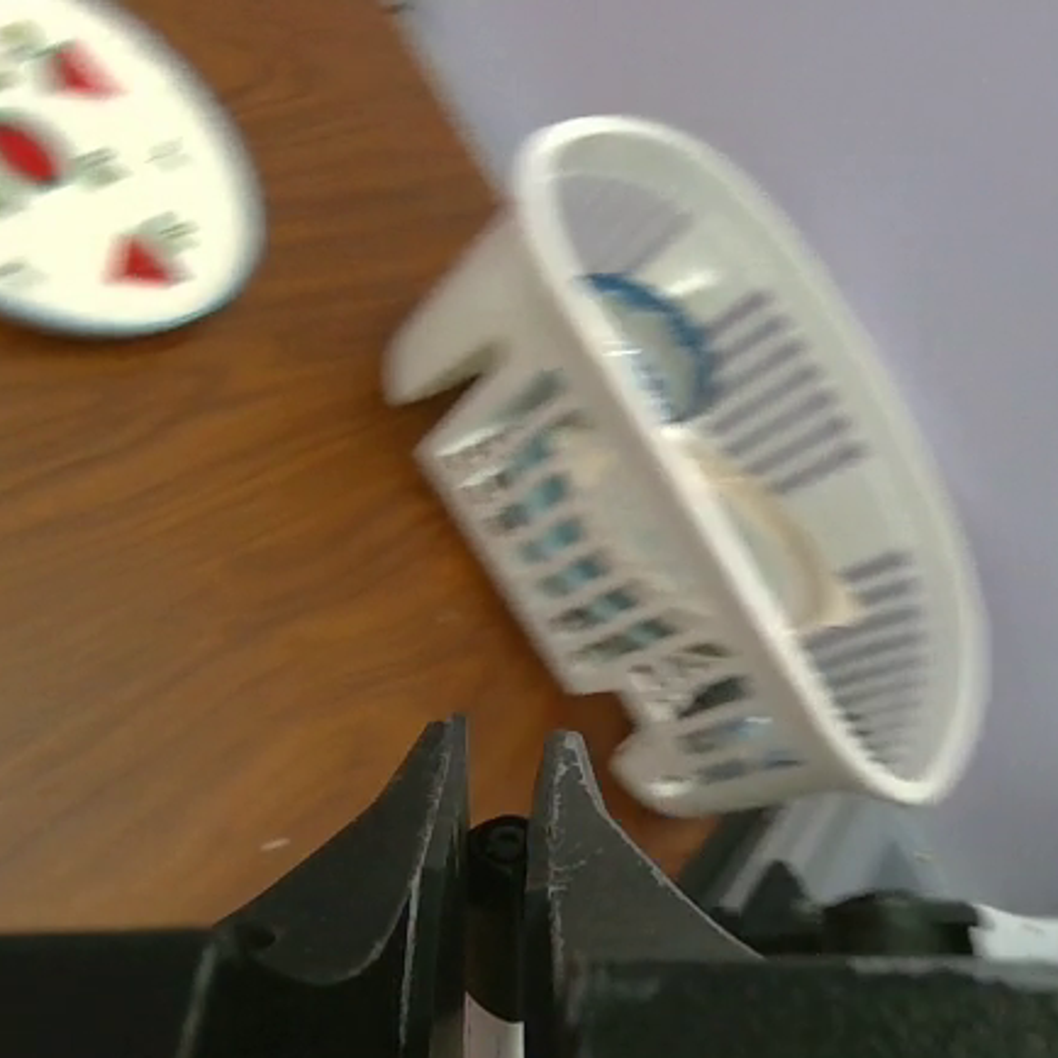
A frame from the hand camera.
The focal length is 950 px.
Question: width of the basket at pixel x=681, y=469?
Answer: approximately 34.3 cm

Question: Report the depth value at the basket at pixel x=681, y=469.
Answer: approximately 42.9 cm

